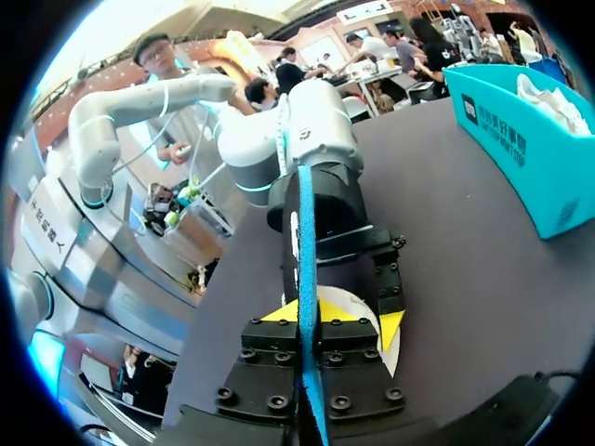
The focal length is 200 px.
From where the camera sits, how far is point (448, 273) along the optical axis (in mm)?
176

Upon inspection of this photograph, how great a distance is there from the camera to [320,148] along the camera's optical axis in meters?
0.199

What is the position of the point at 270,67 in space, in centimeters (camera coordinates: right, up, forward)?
(-101.7, 404.9, 360.0)

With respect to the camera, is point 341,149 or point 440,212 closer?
point 341,149

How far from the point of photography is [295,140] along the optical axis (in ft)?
0.712

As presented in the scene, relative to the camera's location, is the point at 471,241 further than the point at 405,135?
No

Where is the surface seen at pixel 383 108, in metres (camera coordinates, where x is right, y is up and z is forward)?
(0.893, 1.475, 1.952)

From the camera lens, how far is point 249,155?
254 mm

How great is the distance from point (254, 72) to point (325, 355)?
521.1 cm

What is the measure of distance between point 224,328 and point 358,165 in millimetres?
347

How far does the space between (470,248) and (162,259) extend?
8.676 ft

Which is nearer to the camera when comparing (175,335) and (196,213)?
(175,335)

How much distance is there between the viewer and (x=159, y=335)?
462mm

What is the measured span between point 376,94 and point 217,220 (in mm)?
2537

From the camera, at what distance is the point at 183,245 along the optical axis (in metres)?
1.747

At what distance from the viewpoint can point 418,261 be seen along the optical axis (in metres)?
0.208

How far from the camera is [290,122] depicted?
235 mm
